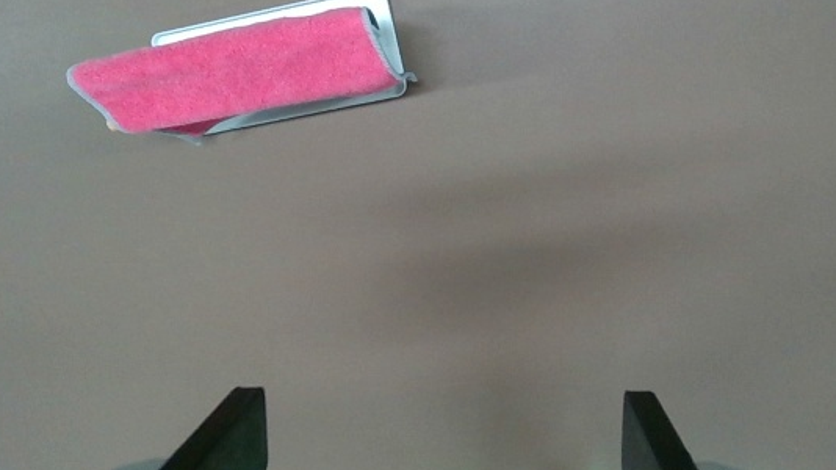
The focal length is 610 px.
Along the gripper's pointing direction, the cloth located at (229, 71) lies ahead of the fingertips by 31.8 centimetres.
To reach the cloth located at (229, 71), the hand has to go left.
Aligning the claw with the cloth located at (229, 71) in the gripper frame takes 19.0 centimetres to the left and 11.4 centimetres up.
